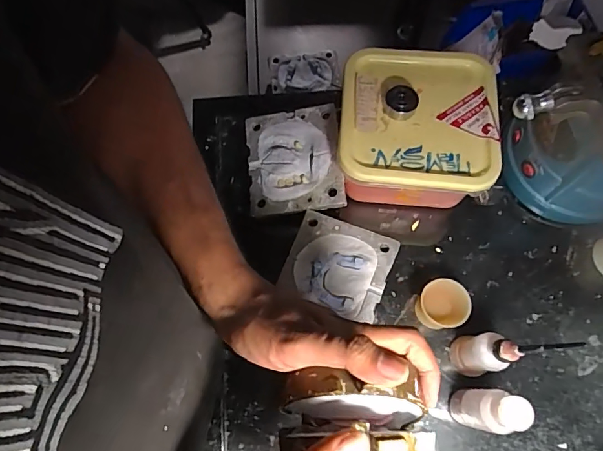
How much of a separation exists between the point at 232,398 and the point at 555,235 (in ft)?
1.428

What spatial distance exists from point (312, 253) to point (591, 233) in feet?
1.144

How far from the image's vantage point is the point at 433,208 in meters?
0.555

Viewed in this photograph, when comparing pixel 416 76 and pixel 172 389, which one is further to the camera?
pixel 416 76

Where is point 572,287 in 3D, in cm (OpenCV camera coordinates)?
(32.7, 7.5, 53.2)

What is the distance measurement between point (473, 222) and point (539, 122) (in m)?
0.138

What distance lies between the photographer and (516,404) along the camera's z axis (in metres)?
0.372

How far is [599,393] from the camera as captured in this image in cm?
48.9

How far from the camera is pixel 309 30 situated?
0.923m

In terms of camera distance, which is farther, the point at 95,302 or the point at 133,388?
the point at 133,388

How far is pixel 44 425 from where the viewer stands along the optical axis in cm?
19.6

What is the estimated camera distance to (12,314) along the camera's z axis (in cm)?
17.2

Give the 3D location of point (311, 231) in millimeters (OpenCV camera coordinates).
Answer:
(12, 7, 513)

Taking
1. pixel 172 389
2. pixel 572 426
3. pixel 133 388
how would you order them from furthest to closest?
pixel 572 426, pixel 172 389, pixel 133 388

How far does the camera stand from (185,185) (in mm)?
323

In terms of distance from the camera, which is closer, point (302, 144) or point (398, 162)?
point (398, 162)

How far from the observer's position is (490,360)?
433 mm

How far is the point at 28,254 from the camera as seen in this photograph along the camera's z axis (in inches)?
6.84

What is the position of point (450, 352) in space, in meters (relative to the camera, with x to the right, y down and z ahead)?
(0.172, 0.147, 0.510)

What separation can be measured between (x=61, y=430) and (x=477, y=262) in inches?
18.65

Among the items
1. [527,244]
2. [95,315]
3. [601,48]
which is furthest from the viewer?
[527,244]

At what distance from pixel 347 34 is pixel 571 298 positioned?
651mm

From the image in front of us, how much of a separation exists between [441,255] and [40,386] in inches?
17.92
